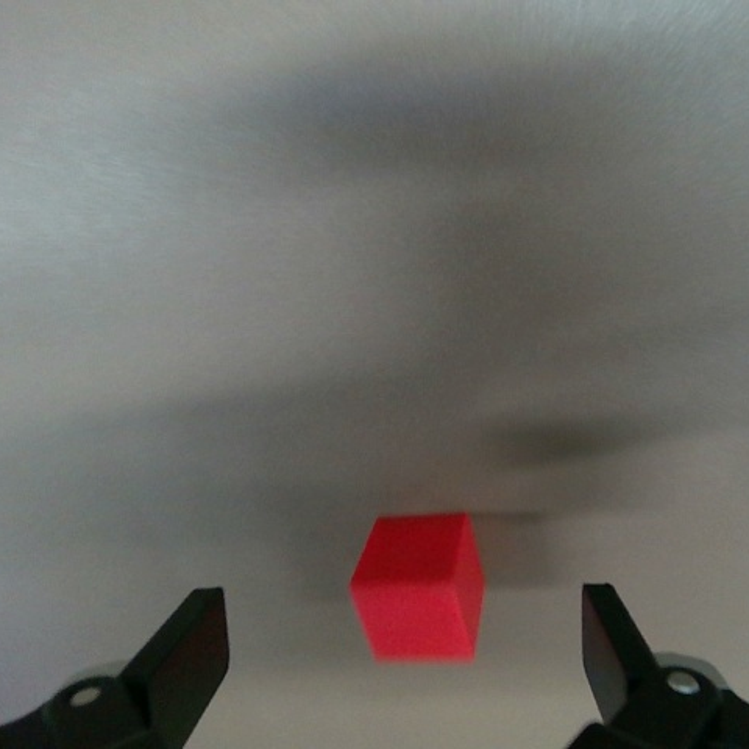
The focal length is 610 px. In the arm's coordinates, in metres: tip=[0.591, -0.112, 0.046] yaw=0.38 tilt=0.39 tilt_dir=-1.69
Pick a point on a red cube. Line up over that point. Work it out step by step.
Red cube: at (418, 573)
Where the gripper would land: (442, 479)
Gap right in the picture ≈ -0.003 m
Gap up in the picture ≈ -0.018 m
Picture right, in the arm's axes = (cos(yaw), sin(yaw)) = (cos(0.38), sin(0.38)) = (0.929, 0.371)
Picture up, in the arm's axes = (-sin(yaw), cos(yaw)) = (-0.371, 0.929)
Move = gap right * picture right + gap up * picture up = -0.003 * (0.929, 0.371) + (-0.018) * (-0.371, 0.929) = (0.004, -0.018) m
New position = tip + move = (0.591, -0.112) + (0.004, -0.018) = (0.595, -0.130) m
Distance to move = sqrt(0.004^2 + (-0.018)^2) = 0.018 m
Already lined up (within 0.02 m)? 0.018 < 0.02, so yes
